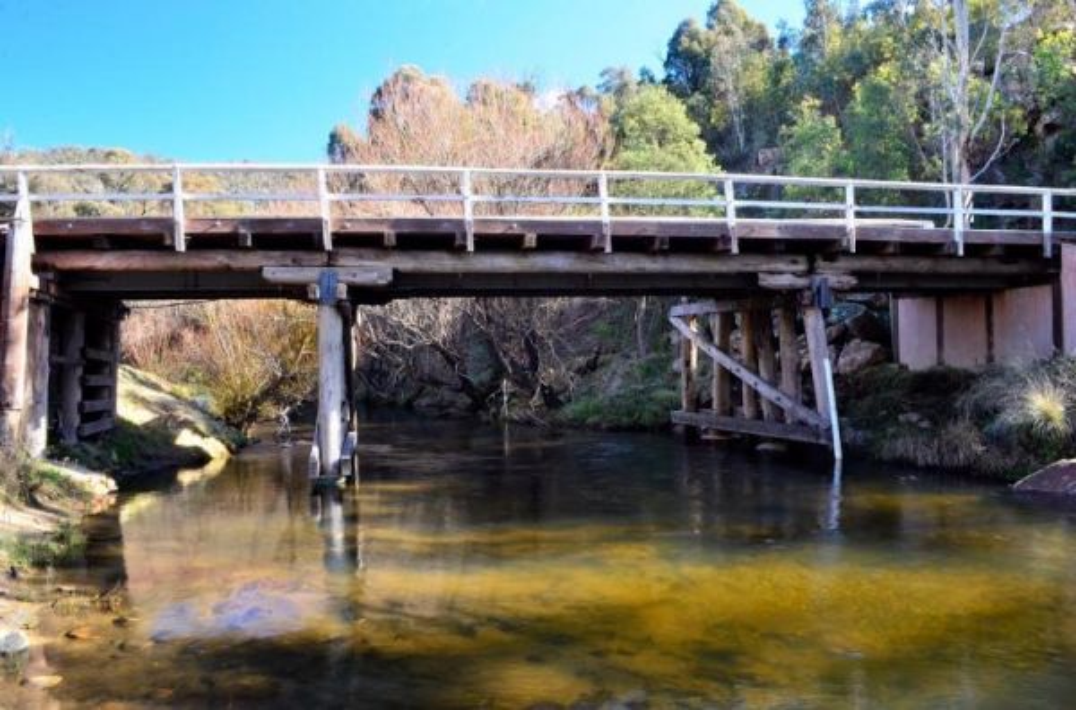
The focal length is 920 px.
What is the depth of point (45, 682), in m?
5.395
